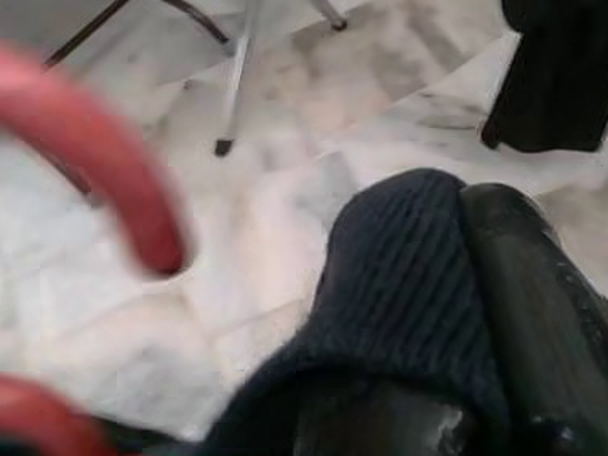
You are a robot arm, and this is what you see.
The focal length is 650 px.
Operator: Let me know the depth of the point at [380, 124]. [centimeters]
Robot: Roughly 126.1 centimeters.
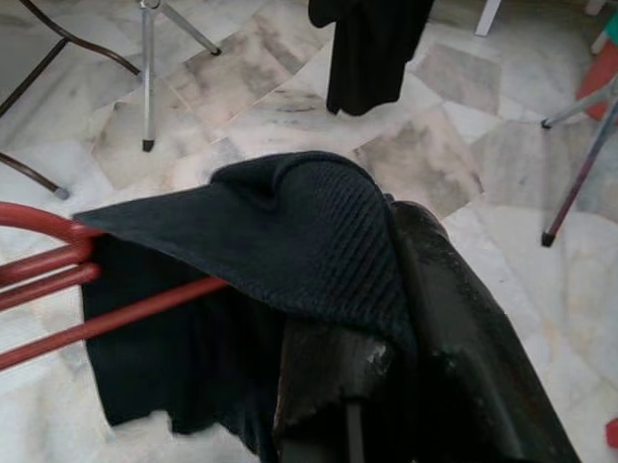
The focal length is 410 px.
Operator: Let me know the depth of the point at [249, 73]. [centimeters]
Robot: Roughly 129.1 centimeters.
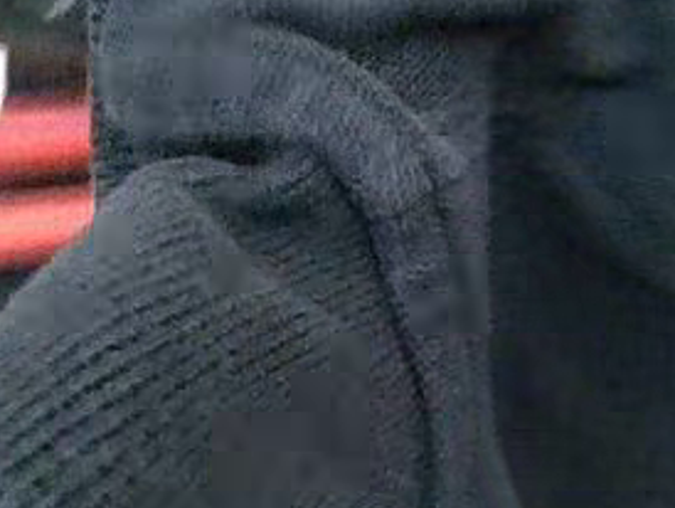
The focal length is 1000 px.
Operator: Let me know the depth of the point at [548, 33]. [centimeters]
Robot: Roughly 10.7 centimeters.
